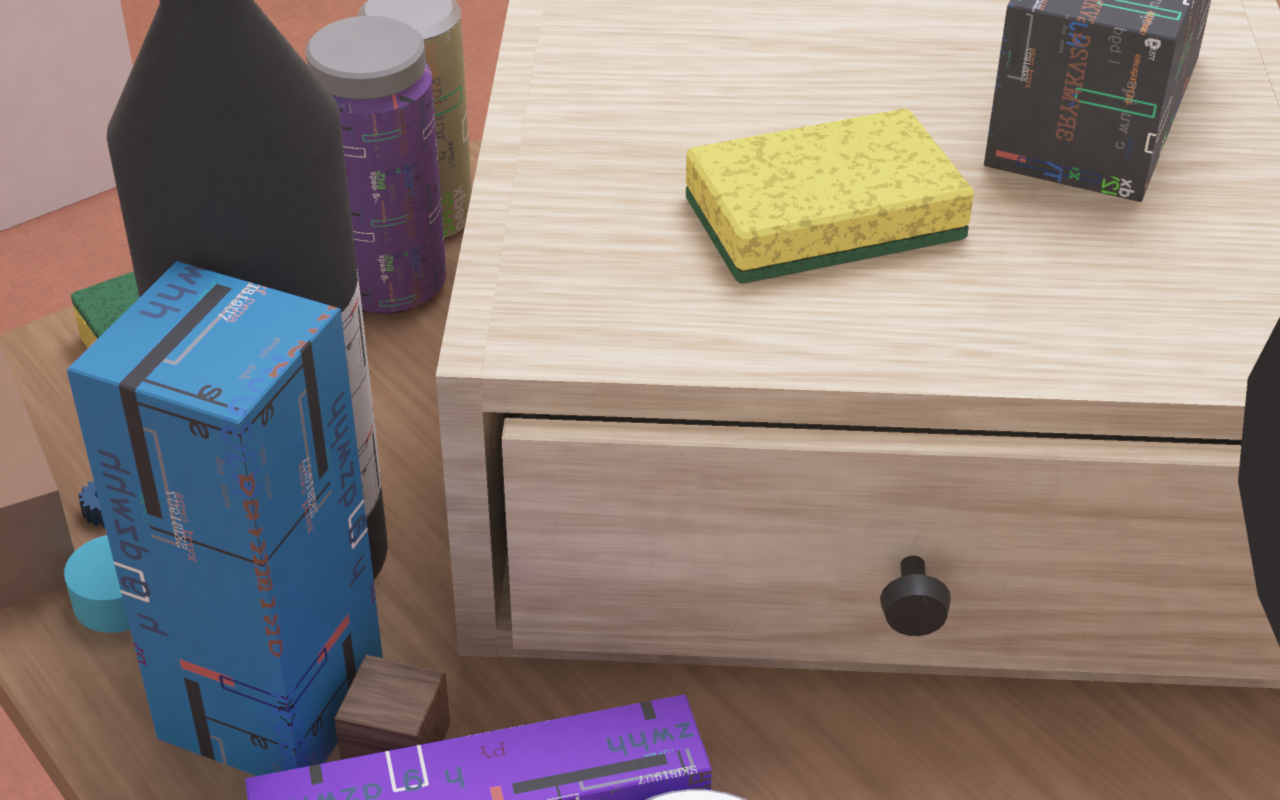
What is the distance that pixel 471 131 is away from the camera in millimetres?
2341

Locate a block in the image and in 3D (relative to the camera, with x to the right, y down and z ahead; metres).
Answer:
[392,708], at (-0.099, 0.124, 0.785)

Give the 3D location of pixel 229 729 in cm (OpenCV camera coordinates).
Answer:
(-16.5, 13.3, 78.7)

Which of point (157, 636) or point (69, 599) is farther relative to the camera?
point (69, 599)

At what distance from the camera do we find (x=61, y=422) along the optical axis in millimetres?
965

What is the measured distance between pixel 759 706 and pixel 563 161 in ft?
0.823

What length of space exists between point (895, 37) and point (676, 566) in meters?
0.302

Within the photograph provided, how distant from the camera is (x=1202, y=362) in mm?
756

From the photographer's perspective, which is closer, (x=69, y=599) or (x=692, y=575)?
(x=692, y=575)

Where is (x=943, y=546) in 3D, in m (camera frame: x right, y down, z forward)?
(0.121, 0.058, 0.777)

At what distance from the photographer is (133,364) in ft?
2.243

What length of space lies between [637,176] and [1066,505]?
0.769 ft

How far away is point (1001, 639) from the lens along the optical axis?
811 millimetres

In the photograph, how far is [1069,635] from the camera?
2.650 feet

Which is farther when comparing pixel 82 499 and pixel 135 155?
pixel 82 499

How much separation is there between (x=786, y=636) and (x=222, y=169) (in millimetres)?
300

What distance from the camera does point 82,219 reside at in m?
2.202

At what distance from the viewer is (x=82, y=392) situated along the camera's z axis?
2.253ft
